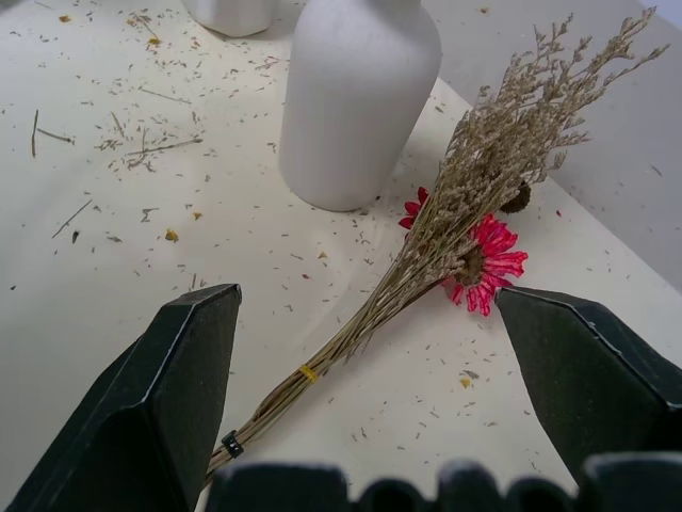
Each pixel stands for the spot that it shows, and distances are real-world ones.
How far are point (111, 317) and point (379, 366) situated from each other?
14.2cm

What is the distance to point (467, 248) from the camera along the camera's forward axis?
0.714 ft

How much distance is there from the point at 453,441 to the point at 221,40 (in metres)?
0.328

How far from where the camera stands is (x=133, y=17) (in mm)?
322

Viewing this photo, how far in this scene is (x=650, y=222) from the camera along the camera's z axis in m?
0.342

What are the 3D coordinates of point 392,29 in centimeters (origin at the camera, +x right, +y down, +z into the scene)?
(2.4, -9.6, 17.8)

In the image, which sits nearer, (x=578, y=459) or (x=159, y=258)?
(x=578, y=459)

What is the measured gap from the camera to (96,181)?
246 mm

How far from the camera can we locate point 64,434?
55 mm

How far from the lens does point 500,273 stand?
0.220 m

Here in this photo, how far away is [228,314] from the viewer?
9.4cm

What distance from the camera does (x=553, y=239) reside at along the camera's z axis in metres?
0.309

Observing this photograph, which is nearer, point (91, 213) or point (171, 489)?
point (171, 489)

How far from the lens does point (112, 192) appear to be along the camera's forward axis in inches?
9.65

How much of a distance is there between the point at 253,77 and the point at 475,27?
0.246 m

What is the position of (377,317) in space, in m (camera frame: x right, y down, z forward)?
(0.021, 0.031, 0.216)

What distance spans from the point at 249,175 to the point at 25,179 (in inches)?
4.95

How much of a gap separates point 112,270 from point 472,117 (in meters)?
0.208

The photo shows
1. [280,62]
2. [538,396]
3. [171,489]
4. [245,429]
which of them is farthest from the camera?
[280,62]

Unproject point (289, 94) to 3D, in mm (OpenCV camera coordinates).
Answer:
(-26, -88, 230)

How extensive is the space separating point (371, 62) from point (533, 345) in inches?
5.59

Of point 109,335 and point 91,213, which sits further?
point 91,213

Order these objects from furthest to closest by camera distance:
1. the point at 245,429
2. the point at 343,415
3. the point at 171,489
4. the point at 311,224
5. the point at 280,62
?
the point at 280,62 > the point at 311,224 > the point at 343,415 > the point at 245,429 > the point at 171,489
